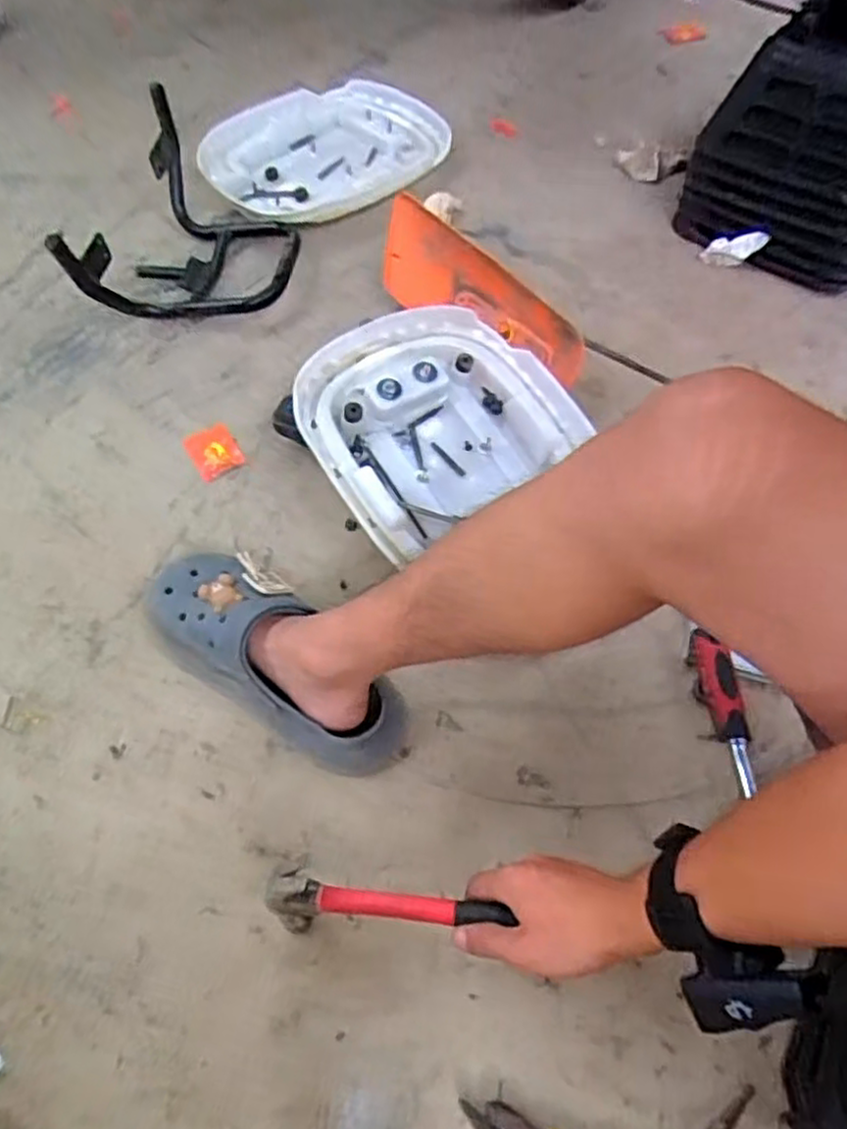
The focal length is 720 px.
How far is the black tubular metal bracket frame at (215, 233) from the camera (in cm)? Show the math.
Edge pixels: (149, 86), (300, 248)
Physical size ≈ 27.8 cm
Size in pixels = sqrt((300 - 149)^2 + (248 - 86)^2) = 221 px
Distance from the camera = focal length * physical size / size in pixels = 720 * 27.8 / 221 = 90.6 cm
